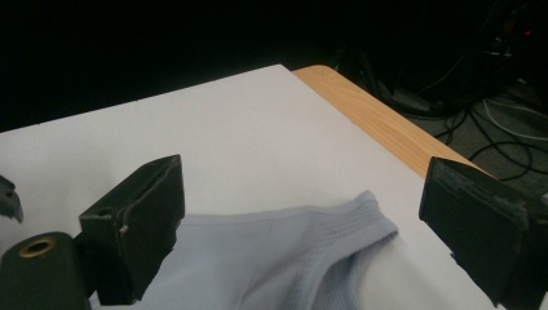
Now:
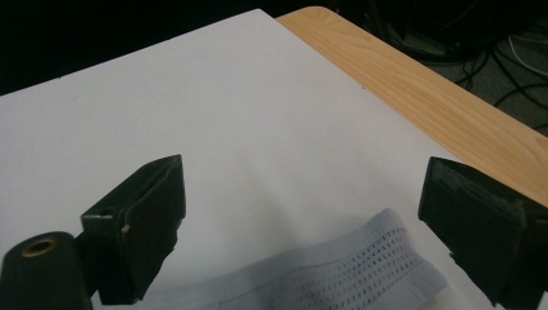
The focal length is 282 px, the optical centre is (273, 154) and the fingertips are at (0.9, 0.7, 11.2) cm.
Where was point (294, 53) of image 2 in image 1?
[305, 97]
